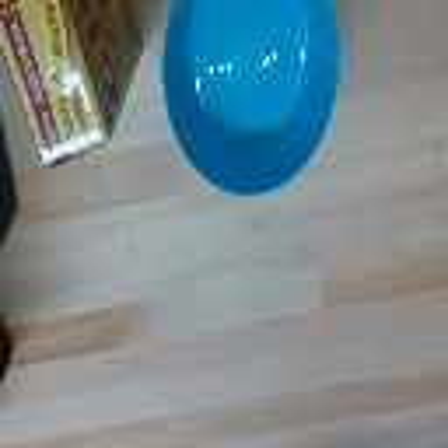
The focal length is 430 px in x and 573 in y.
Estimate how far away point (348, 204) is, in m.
0.384
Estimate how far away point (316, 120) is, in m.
0.339
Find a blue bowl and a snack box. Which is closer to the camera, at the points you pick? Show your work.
Blue bowl: at (250, 92), depth ≈ 35.8 cm
Snack box: at (68, 75), depth ≈ 21.8 cm
Depths: 21.8 < 35.8
Answer: snack box
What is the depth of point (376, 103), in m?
0.354
